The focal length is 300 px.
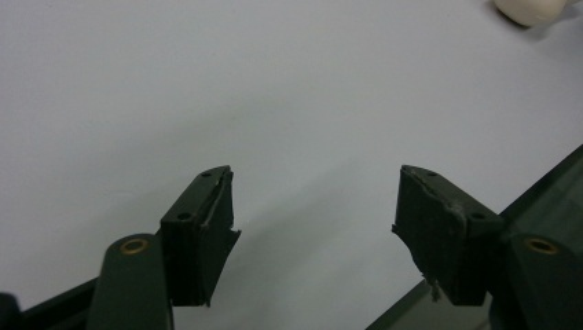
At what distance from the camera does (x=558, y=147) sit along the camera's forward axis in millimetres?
246

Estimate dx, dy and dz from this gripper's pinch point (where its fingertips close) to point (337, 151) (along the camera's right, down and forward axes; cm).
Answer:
(2.0, -1.6, 8.1)

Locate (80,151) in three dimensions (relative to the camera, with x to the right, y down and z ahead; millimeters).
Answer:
(-111, -7, 155)

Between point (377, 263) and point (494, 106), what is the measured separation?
0.558 feet

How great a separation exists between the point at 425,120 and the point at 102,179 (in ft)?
0.696

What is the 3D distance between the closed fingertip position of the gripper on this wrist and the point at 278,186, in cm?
6.7

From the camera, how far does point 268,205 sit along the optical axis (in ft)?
0.567

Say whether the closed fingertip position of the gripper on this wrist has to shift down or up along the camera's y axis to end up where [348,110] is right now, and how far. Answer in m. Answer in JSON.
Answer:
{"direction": "up", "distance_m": 0.045}

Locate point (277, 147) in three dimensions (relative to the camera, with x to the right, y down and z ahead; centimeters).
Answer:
(-0.9, -1.1, 18.5)

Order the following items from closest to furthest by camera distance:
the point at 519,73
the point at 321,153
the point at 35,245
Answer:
1. the point at 35,245
2. the point at 321,153
3. the point at 519,73

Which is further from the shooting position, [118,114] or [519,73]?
[519,73]

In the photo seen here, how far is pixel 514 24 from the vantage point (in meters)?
0.297

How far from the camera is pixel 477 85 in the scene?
0.808ft

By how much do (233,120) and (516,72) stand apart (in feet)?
0.842

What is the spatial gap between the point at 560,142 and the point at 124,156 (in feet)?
1.077

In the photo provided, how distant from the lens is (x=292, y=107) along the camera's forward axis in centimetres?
19.6

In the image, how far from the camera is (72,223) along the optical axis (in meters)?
0.143

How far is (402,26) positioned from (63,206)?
0.269m

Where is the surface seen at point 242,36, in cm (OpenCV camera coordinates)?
(-3.4, -9.0, 20.7)

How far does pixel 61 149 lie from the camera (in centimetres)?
15.4

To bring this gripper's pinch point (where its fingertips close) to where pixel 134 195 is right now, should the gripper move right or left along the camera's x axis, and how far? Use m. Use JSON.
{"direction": "left", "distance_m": 0.091}

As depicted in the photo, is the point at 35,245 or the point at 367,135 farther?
the point at 367,135

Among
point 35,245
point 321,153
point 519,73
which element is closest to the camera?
point 35,245

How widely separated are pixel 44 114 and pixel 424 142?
0.767 feet

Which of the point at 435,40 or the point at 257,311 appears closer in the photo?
the point at 257,311

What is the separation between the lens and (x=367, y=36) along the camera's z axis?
0.237m

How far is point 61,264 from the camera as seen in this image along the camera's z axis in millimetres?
137
